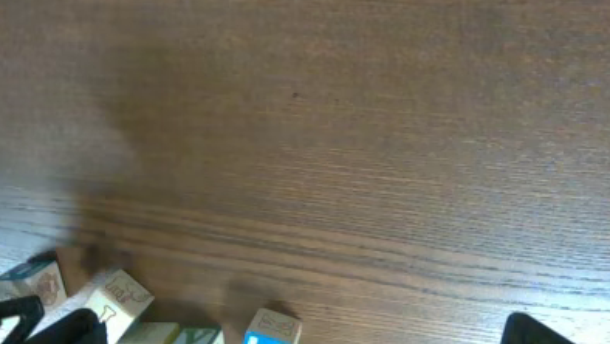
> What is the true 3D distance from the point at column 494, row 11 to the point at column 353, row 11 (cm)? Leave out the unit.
7.7
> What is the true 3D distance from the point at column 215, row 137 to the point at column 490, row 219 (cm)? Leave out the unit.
17.0
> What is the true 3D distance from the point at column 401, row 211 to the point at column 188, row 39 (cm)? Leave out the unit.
16.5
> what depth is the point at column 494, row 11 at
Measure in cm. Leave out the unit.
27.0
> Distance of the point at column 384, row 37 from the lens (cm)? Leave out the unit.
28.2
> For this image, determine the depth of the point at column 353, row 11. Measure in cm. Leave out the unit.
28.2
